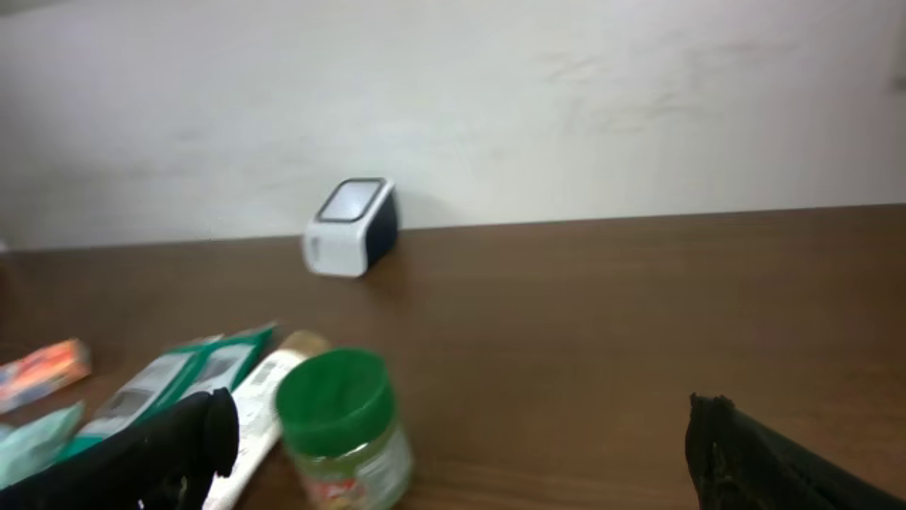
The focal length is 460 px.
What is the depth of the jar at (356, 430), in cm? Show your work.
Physical size ≈ 6.2 cm
Edges: (286, 450), (396, 419)
Size in pixels = √((396 − 286)² + (450 − 419)²) = 114 px
Depth = focal length × physical size / size in pixels = 460 × 6.2 / 114 = 25.0 cm
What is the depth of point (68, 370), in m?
0.437
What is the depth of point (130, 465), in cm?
6.9
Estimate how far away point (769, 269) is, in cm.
44.7
